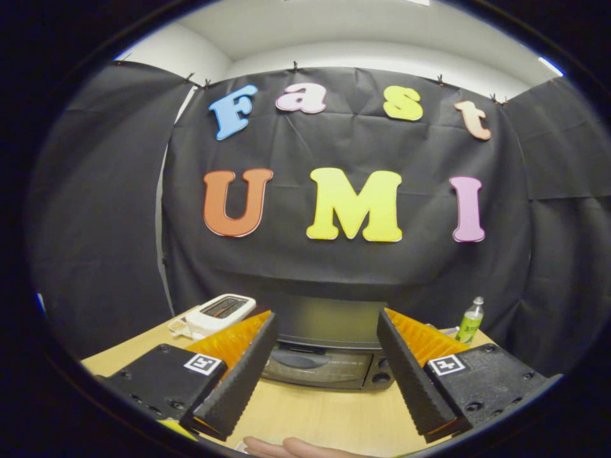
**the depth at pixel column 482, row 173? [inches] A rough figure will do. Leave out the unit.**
24

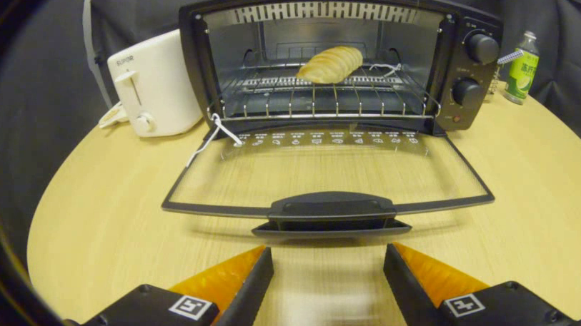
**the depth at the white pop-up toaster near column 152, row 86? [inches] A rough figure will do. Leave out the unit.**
9

